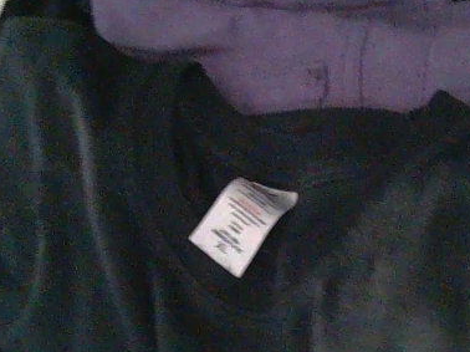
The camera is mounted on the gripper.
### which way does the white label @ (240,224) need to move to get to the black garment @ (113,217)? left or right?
Left.

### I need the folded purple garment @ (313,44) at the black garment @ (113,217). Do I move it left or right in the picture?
Left.

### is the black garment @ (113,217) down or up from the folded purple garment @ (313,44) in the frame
Down.

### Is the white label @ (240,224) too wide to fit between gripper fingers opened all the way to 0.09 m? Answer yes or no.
No.

